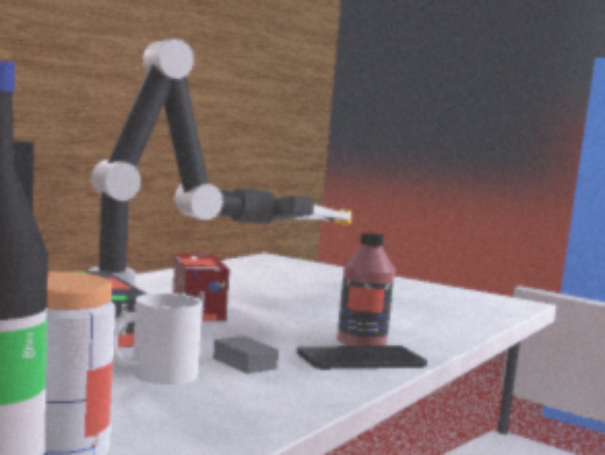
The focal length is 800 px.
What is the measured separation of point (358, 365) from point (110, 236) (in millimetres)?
465

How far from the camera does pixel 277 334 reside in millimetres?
1069

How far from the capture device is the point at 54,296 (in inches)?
22.52

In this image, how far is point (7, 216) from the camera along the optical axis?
0.46 metres

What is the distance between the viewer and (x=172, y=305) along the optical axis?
2.887 feet

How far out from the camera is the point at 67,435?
586 millimetres

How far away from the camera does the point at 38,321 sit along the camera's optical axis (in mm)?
480

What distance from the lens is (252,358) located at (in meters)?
0.89

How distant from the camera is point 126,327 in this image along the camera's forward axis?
0.94m

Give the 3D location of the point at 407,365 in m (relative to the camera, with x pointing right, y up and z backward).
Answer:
(0.123, -0.165, -0.965)

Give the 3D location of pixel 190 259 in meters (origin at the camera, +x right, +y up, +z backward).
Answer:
(-0.162, -0.047, -1.147)
